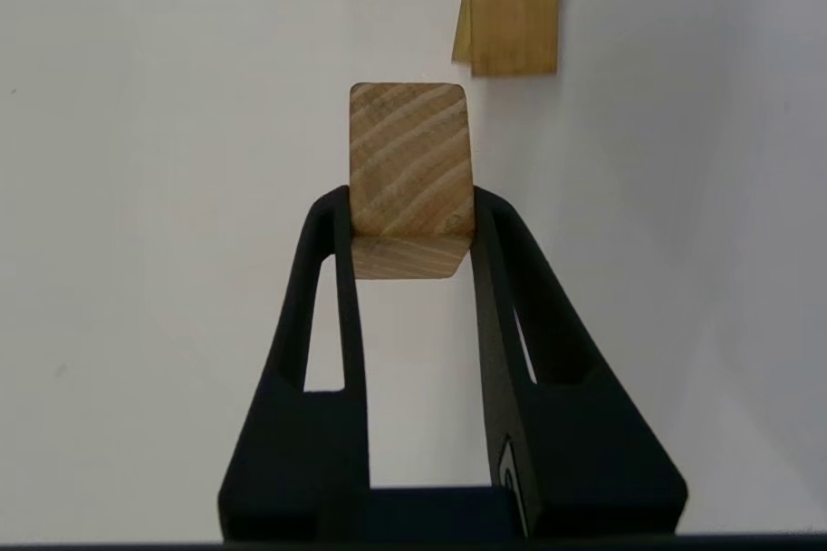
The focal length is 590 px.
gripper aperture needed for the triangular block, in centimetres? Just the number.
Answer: 2.4
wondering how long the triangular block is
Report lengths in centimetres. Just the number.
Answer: 4.4
